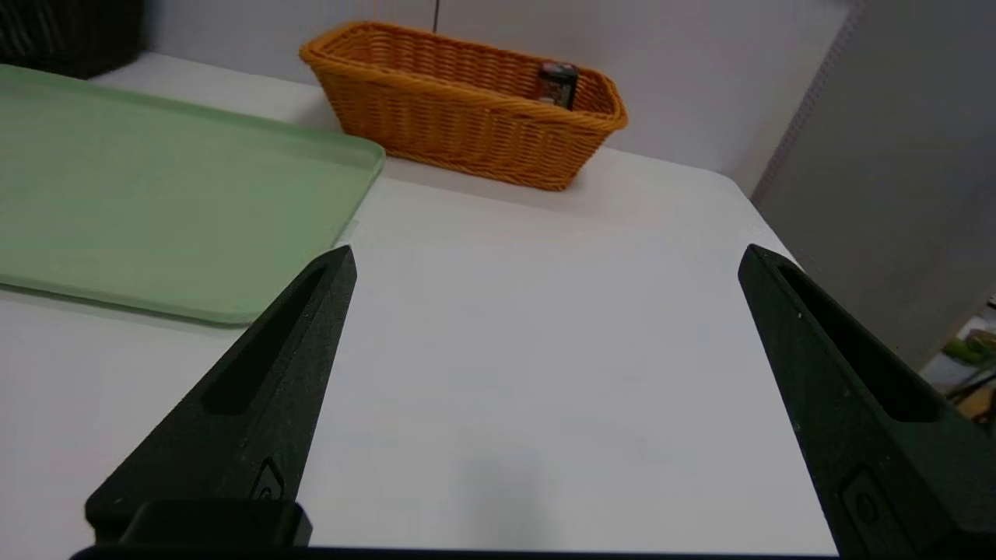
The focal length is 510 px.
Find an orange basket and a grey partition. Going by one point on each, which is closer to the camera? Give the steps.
Orange basket: pixel (468, 117), depth ≈ 44.0 cm
Grey partition: pixel (894, 155), depth ≈ 67.9 cm
Compare the depths: 44.0 < 67.9
Closer: orange basket
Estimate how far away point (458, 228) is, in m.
0.41
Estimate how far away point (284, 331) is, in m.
0.09
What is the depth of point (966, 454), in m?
0.07
